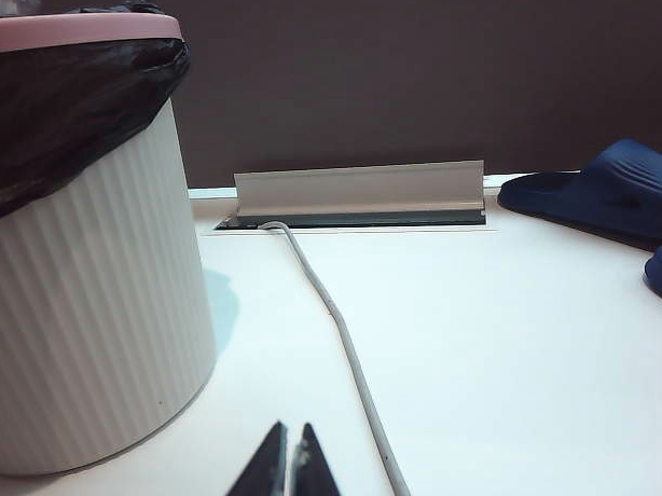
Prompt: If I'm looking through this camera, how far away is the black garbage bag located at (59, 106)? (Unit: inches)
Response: The depth is 9.5 inches.

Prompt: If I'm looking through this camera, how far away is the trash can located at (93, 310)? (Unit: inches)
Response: The depth is 11.5 inches.

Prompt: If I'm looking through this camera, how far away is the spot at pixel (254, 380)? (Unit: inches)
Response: The depth is 15.1 inches.

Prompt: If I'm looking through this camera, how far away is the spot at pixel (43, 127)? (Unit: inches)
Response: The depth is 9.5 inches.

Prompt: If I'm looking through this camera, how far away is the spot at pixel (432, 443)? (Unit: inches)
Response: The depth is 12.1 inches.

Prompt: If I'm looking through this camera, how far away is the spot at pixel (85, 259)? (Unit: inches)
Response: The depth is 11.1 inches.

